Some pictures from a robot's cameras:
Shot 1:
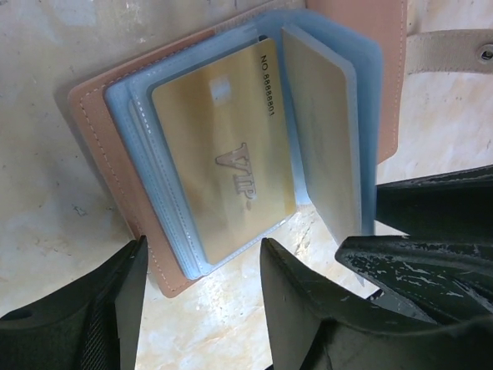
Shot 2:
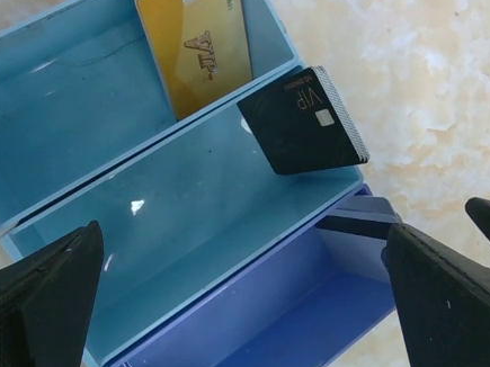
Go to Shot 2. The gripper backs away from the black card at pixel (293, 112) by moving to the left.
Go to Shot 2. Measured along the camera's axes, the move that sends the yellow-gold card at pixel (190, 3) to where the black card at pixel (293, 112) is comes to 5.4 cm right, 5.2 cm down and 2.2 cm forward.
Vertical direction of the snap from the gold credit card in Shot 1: up
